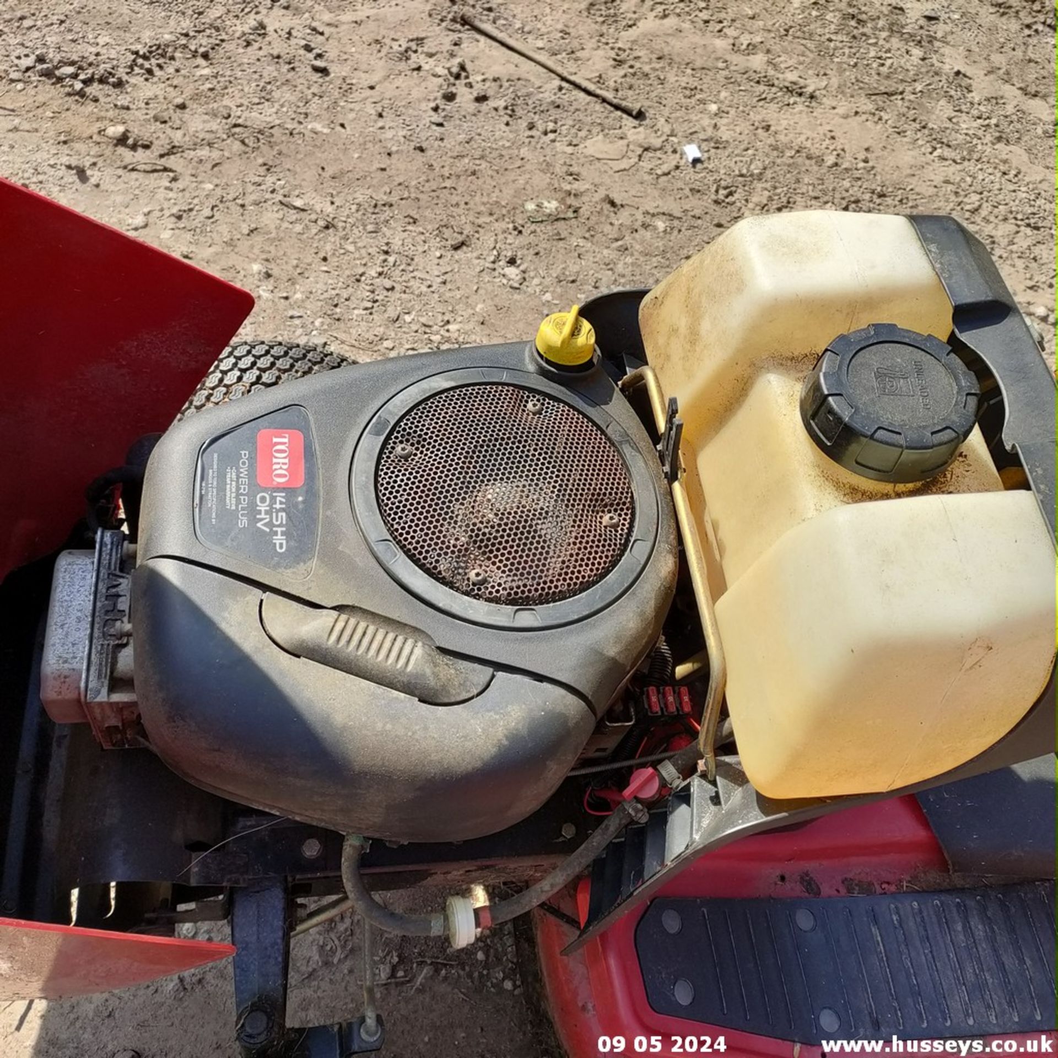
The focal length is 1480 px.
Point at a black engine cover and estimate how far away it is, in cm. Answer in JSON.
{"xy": [399, 588], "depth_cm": 101.8}
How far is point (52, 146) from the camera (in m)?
1.85
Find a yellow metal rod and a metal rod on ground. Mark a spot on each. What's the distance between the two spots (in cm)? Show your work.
Yellow metal rod: at (697, 580), depth ≈ 103.5 cm
Metal rod on ground: at (550, 65), depth ≈ 212.2 cm
Difference in the image plane ≈ 70.7 cm
Depth difference = 212.2 - 103.5 = 108.7 cm
Total distance = √(difference in the image plane² + depth difference²) = √(70.7² + 108.7²) = 129.7 cm
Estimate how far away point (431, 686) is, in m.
0.99
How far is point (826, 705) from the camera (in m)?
0.93
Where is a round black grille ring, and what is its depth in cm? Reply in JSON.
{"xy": [505, 493], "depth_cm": 106.2}
